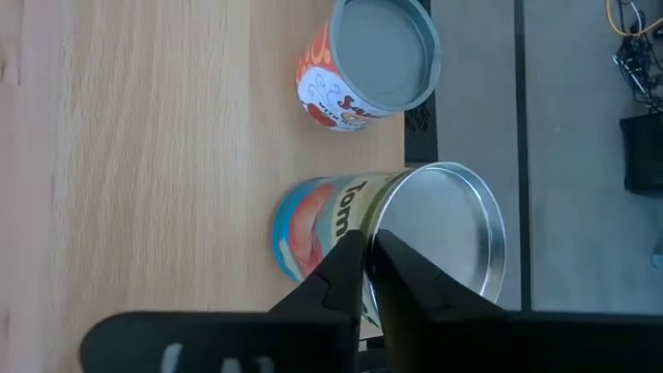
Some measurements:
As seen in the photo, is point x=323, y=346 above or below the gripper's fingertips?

below

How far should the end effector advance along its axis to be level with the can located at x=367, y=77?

approximately 3.2 inches

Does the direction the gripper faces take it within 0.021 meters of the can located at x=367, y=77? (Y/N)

N

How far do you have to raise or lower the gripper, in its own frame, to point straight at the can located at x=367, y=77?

up: 1.9 inches

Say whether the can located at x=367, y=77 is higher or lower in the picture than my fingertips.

higher

